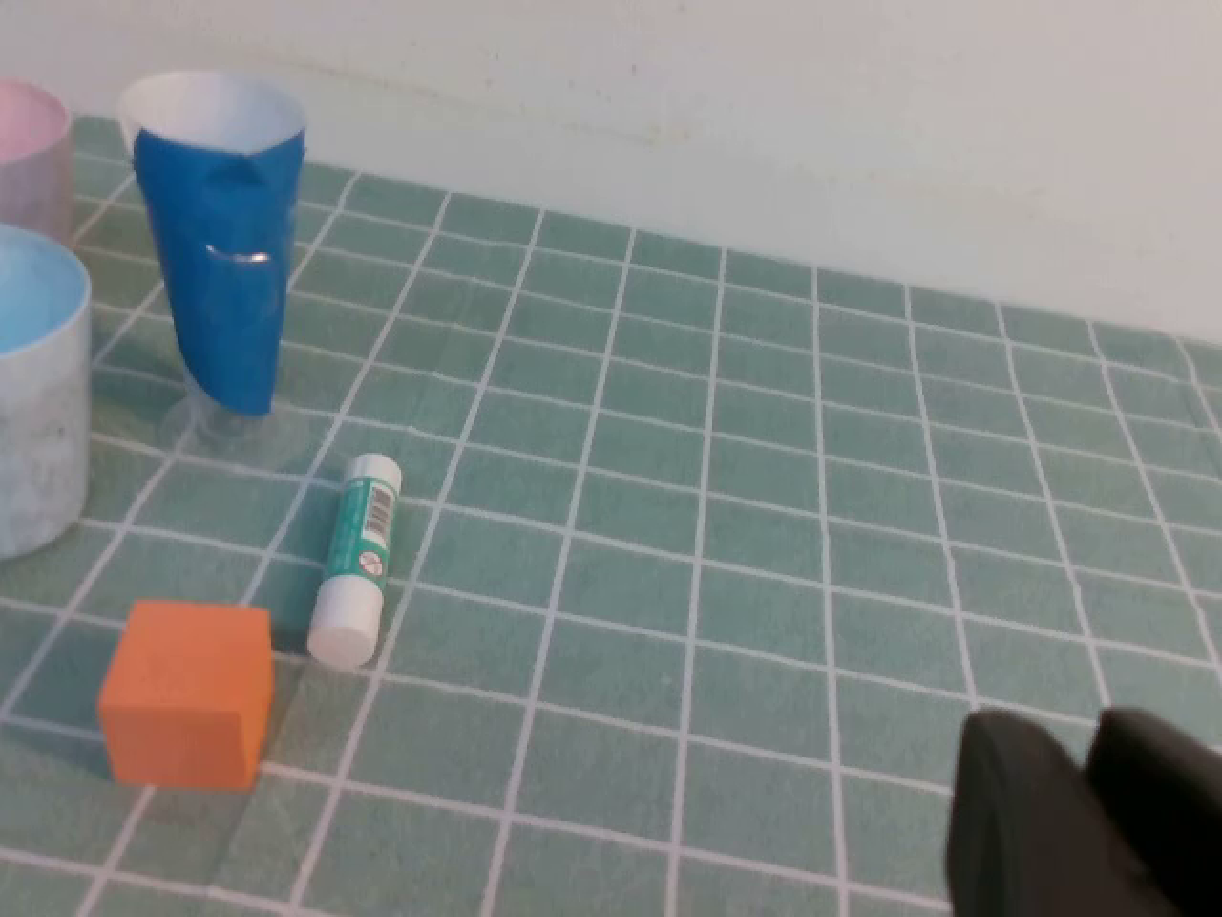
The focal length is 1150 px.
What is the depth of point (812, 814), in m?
0.332
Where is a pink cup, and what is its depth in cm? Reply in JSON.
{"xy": [35, 123], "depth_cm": 40.6}
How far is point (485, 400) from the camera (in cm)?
44.6
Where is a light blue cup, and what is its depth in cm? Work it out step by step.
Pixel: (44, 281)
Edges: (44, 237), (44, 543)
Apparent span = 543 - 237 = 306 px
True span: about 9.0 cm
Depth = focal length * true span / apparent span = 1150 * 9.0 / 306 = 33.8 cm
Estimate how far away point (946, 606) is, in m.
0.407
